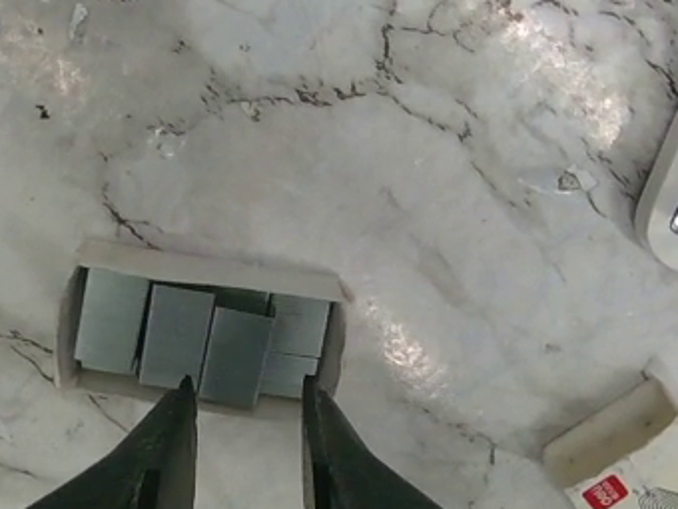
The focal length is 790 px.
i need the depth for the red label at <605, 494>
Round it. Approximately 7 in
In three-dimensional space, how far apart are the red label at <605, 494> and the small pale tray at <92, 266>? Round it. Approximately 5 in
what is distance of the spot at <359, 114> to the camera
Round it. Approximately 6 in
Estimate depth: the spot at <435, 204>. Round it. Approximately 6 in
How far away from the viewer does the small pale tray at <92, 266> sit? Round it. Approximately 6 in
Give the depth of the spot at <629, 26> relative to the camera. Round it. Approximately 6 in
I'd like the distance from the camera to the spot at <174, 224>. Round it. Approximately 6 in
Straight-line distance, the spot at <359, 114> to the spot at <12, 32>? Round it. Approximately 3 in
